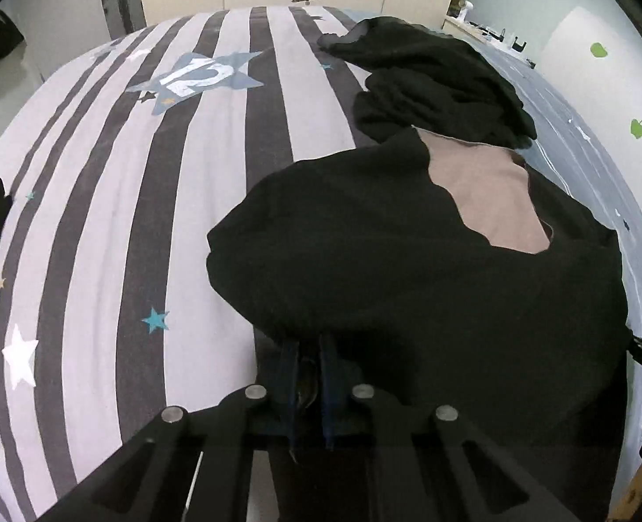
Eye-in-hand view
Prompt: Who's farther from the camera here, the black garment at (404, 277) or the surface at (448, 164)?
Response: The surface at (448, 164)

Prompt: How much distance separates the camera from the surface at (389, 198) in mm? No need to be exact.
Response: 206 mm

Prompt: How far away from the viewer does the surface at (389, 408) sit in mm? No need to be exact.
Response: 71 mm

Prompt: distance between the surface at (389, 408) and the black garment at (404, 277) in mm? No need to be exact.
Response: 106 mm

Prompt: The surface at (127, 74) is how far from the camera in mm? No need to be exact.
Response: 300 mm

